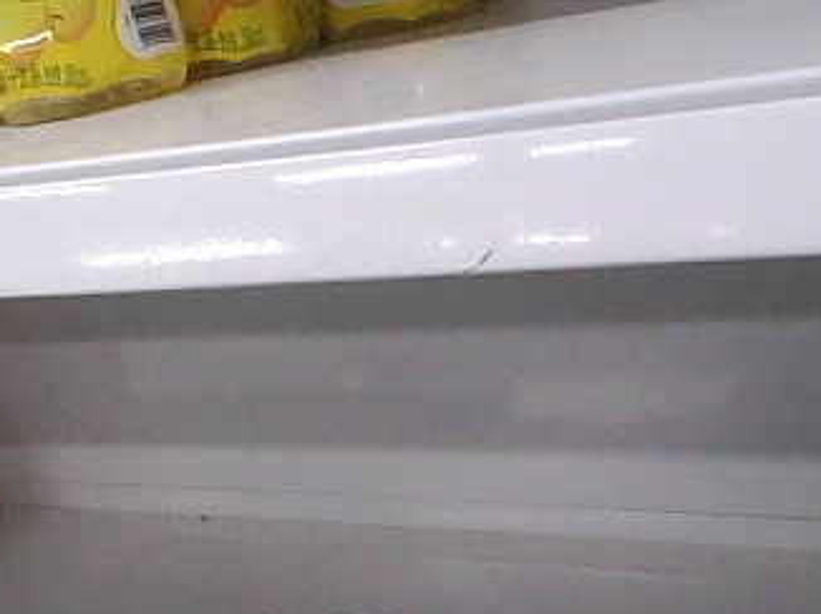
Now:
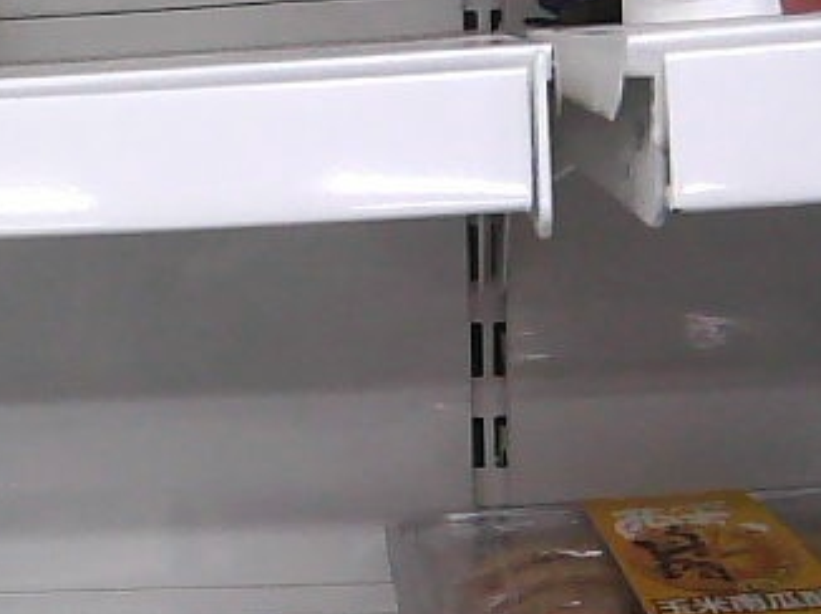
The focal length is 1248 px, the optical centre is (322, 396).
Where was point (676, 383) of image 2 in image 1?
out of view
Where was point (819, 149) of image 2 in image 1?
out of view
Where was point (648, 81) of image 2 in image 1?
out of view
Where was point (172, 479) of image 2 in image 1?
[783, 402]
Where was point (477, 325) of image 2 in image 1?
out of view
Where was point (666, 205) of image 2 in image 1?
out of view
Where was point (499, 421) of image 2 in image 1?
out of view
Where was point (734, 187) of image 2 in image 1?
out of view
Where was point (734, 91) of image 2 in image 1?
out of view
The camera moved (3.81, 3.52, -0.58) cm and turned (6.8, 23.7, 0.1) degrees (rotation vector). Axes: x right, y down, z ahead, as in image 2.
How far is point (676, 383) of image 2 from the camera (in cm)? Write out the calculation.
Match in image 1: out of view, so can't triangulate
Estimated depth ≈ 61.3 cm
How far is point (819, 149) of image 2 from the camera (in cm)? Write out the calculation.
Match in image 1: out of view, so can't triangulate
Estimated depth ≈ 21.3 cm
